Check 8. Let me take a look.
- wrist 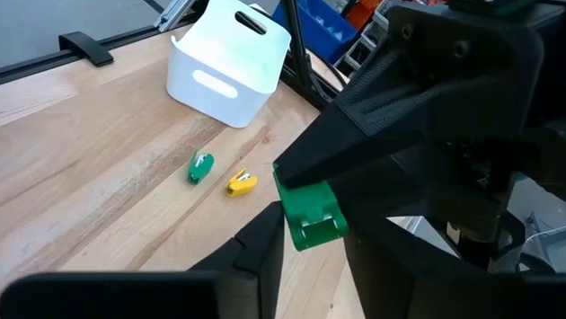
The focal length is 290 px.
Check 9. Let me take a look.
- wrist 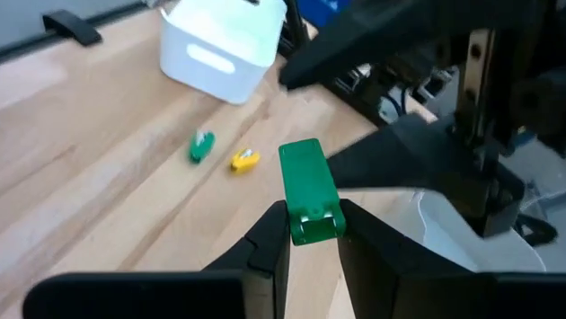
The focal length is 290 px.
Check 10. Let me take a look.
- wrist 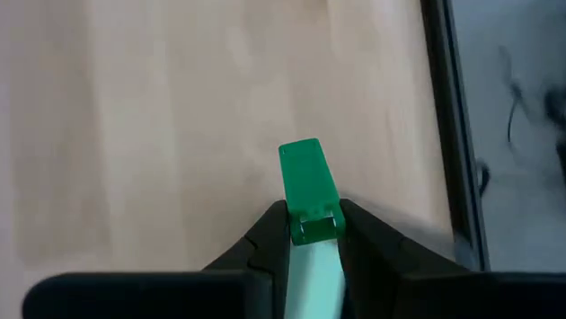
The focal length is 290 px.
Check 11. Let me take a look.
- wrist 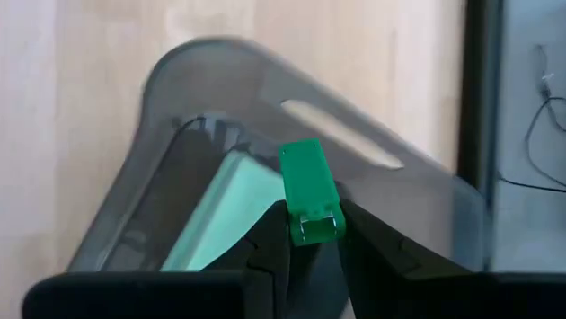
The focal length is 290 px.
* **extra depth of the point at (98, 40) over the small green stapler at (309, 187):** 4 centimeters.
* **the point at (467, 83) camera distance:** 21 centimeters.
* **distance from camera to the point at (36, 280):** 14 centimeters.
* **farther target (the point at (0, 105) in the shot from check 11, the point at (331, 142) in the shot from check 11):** The point at (331, 142) in the shot from check 11.
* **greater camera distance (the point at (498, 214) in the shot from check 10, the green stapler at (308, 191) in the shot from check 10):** The point at (498, 214) in the shot from check 10.
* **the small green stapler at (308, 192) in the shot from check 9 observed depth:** 9 centimeters.
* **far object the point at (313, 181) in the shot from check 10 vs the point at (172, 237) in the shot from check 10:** The point at (172, 237) in the shot from check 10.
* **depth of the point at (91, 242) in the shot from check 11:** 14 centimeters.
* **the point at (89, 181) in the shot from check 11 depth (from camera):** 14 centimeters.
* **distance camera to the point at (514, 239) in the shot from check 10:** 152 centimeters.
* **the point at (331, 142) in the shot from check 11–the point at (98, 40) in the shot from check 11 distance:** 14 centimeters.
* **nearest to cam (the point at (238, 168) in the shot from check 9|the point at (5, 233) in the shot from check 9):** The point at (5, 233) in the shot from check 9.
